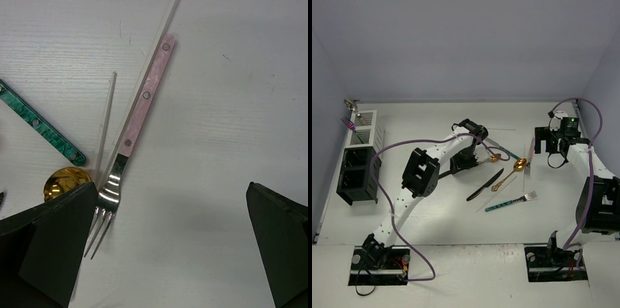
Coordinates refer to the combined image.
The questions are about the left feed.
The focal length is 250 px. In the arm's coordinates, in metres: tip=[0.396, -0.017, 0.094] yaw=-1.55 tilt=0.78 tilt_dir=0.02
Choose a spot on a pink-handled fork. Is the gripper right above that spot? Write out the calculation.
Pink-handled fork: at (140, 106)
Going straight down, the gripper lands at: (171, 167)
Error right in the image ≈ -0.028 m
Error up in the image ≈ 0.058 m
Image right, in the arm's axes = (cos(yaw), sin(yaw)) = (cos(-1.55), sin(-1.55)) = (0.021, -1.000)
Image up, in the arm's axes = (-sin(yaw), cos(yaw)) = (1.000, 0.021)
Move = error right × image right + error up × image up = -0.028 × (0.021, -1.000) + 0.058 × (1.000, 0.021) = (0.057, 0.029) m
Goal = tip + move = (0.396, -0.017) + (0.057, 0.029) = (0.453, 0.012) m
Length of the move = √(0.057² + 0.029²) = 0.064 m
Lined up (within 0.02 m)? 0.064 ≥ 0.02, so no
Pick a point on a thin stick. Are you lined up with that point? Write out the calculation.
Thin stick: at (104, 115)
Going straight down, the gripper lands at: (171, 167)
Error right in the image ≈ -0.062 m
Error up in the image ≈ 0.049 m
Image right, in the arm's axes = (cos(yaw), sin(yaw)) = (cos(-1.55), sin(-1.55)) = (0.021, -1.000)
Image up, in the arm's axes = (-sin(yaw), cos(yaw)) = (1.000, 0.021)
Move = error right × image right + error up × image up = -0.062 × (0.021, -1.000) + 0.049 × (1.000, 0.021) = (0.048, 0.063) m
Goal = tip + move = (0.396, -0.017) + (0.048, 0.063) = (0.444, 0.046) m
Length of the move = √(0.048² + 0.063²) = 0.079 m
Lined up (within 0.02 m)? 0.079 ≥ 0.02, so no
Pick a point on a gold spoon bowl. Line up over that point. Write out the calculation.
Gold spoon bowl: at (66, 183)
Going straight down, the gripper lands at: (171, 167)
Error right in the image ≈ -0.088 m
Error up in the image ≈ -0.008 m
Image right, in the arm's axes = (cos(yaw), sin(yaw)) = (cos(-1.55), sin(-1.55)) = (0.021, -1.000)
Image up, in the arm's axes = (-sin(yaw), cos(yaw)) = (1.000, 0.021)
Move = error right × image right + error up × image up = -0.088 × (0.021, -1.000) + (-0.008) × (1.000, 0.021) = (-0.010, 0.088) m
Goal = tip + move = (0.396, -0.017) + (-0.010, 0.088) = (0.386, 0.071) m
Length of the move = √((-0.010)² + 0.088²) = 0.089 m
Lined up already (within 0.02 m)? 0.089 ≥ 0.02, so no
